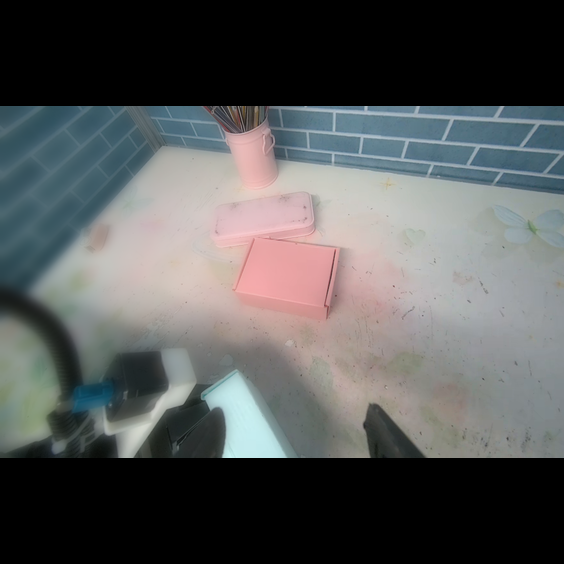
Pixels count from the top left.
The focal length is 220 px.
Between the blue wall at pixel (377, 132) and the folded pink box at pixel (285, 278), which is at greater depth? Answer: The blue wall
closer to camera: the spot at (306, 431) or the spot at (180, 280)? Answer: The spot at (306, 431)
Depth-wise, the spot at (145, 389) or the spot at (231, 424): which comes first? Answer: The spot at (145, 389)
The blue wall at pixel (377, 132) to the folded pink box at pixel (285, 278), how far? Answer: 369 mm
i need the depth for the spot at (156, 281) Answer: 443 mm
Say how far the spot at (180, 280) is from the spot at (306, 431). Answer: 334 mm
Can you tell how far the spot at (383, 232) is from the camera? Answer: 407 mm
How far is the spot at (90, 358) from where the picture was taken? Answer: 386 mm
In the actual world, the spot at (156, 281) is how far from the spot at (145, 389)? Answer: 354 mm
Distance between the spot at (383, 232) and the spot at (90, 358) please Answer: 563 mm
